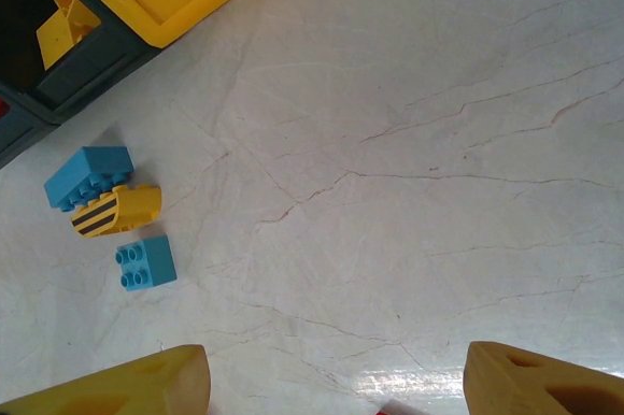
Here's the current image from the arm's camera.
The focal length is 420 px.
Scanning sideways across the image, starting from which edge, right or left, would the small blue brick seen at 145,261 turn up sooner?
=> Left.
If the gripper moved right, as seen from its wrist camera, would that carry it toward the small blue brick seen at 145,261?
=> No.
